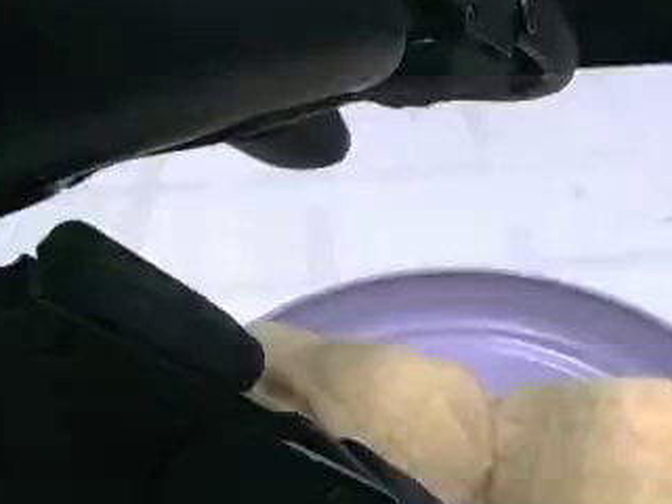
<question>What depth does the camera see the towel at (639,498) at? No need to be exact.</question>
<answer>193 mm</answer>
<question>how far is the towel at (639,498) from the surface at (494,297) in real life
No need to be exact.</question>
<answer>122 mm</answer>
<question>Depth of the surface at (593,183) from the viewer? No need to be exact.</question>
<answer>417 mm</answer>
